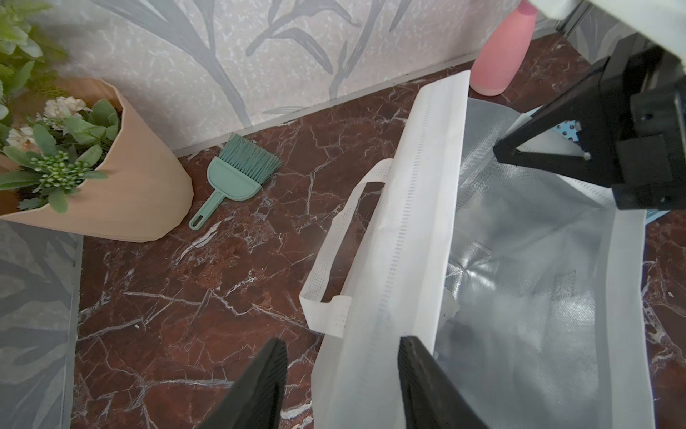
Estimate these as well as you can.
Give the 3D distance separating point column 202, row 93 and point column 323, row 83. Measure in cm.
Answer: 24.0cm.
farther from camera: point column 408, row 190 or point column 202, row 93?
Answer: Point column 202, row 93.
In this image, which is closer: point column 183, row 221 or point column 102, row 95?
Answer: Point column 102, row 95.
